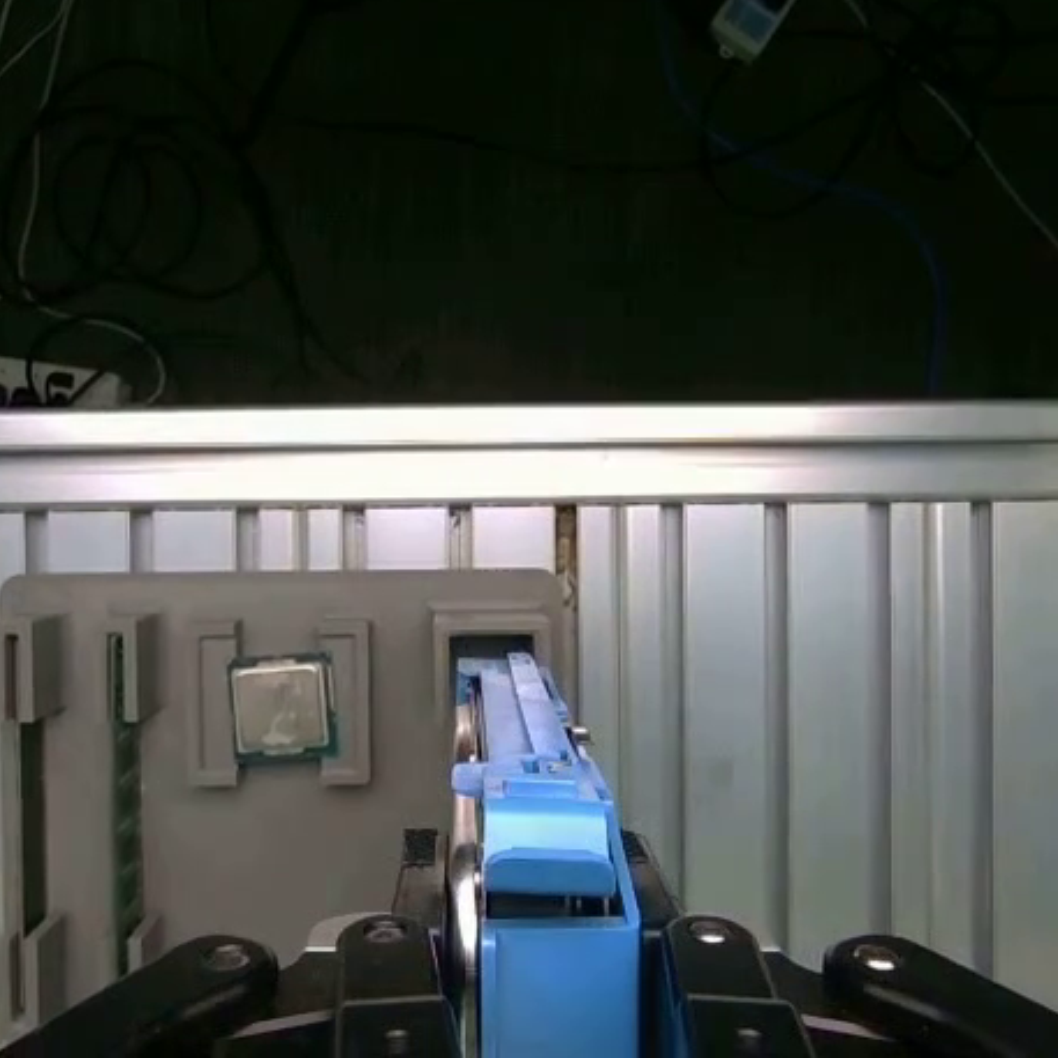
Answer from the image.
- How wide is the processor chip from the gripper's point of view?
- about 3.4 centimeters
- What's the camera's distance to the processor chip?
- about 32.2 centimeters
